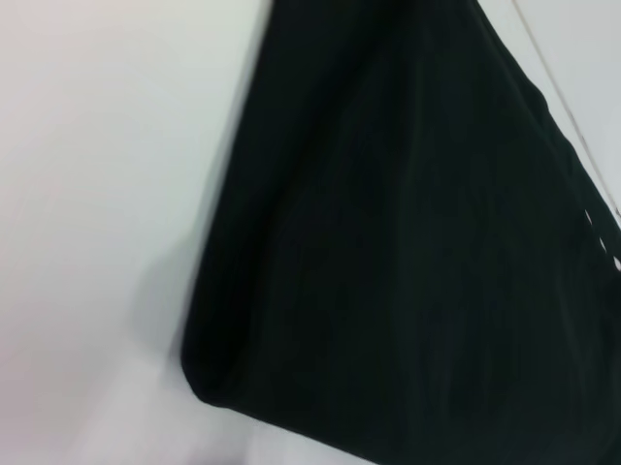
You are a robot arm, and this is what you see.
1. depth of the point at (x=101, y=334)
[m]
0.154
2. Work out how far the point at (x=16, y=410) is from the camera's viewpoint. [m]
0.138
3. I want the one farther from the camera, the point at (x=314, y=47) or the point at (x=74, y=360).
point at (x=314, y=47)
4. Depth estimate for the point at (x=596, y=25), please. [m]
0.484
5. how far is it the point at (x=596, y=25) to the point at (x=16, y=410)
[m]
0.507
